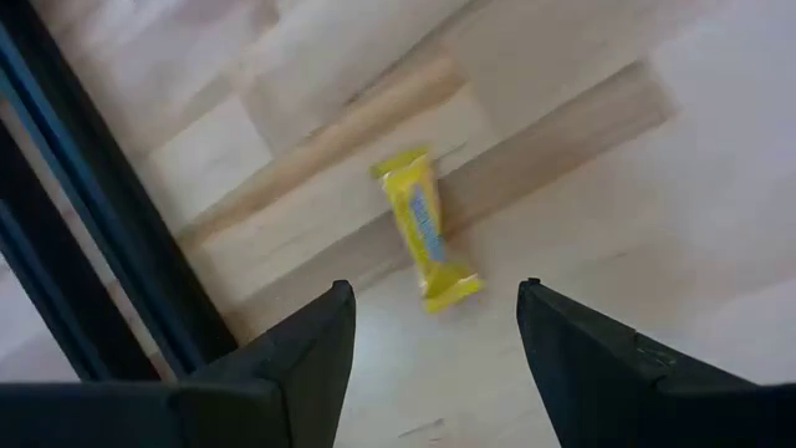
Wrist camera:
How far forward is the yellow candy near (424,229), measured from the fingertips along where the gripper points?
4.4 cm forward.

